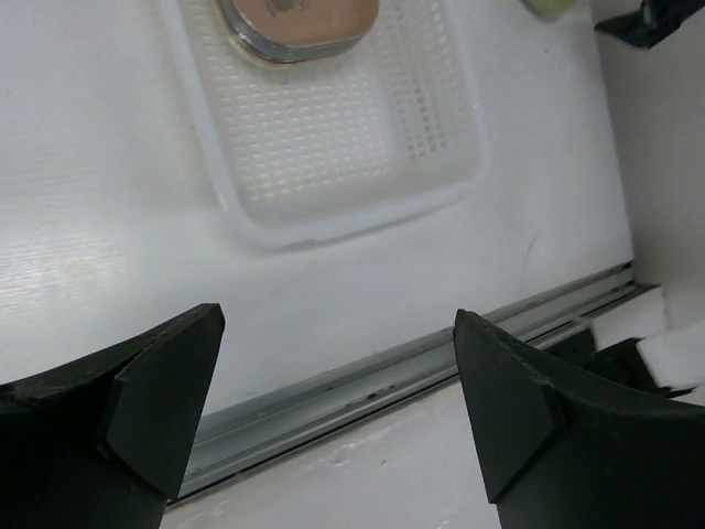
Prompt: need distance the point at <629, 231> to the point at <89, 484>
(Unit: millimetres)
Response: 800 mm

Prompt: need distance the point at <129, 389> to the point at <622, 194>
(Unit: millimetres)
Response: 774 mm

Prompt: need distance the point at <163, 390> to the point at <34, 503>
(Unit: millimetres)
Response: 40 mm

